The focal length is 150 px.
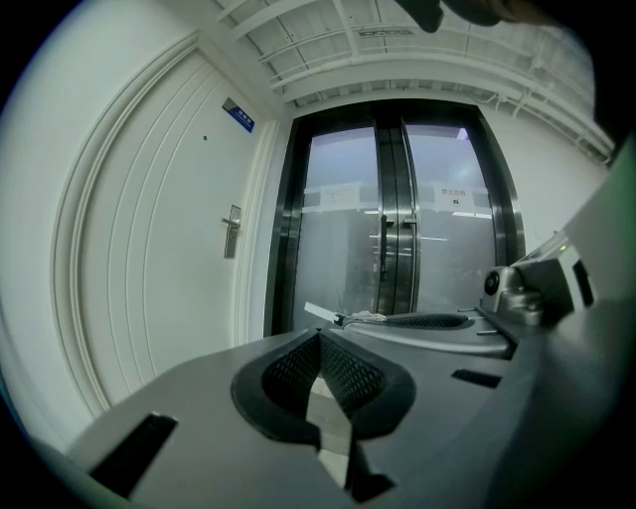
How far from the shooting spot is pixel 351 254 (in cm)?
105.5

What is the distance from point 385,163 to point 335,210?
54.7 cm

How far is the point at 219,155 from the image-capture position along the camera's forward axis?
68.9 cm

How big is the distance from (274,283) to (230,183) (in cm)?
76.6

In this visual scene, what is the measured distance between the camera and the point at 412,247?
88.4 centimetres

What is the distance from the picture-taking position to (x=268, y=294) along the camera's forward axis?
111.8 centimetres

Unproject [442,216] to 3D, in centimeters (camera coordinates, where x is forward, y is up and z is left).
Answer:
(82.6, 26.2, -84.2)

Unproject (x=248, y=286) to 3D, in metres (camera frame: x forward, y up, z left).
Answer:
(0.938, -0.213, 0.461)

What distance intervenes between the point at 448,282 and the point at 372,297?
516 millimetres

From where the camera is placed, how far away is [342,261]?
3.517 ft

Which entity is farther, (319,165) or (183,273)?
(319,165)

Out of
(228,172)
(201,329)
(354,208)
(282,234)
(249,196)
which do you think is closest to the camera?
(201,329)

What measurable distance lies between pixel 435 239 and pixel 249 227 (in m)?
1.227

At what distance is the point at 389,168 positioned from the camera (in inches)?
39.06

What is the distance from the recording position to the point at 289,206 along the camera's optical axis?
124.1cm

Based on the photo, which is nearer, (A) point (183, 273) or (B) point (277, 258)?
(A) point (183, 273)

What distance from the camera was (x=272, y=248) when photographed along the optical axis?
1153 millimetres

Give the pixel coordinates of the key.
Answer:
(320, 313)
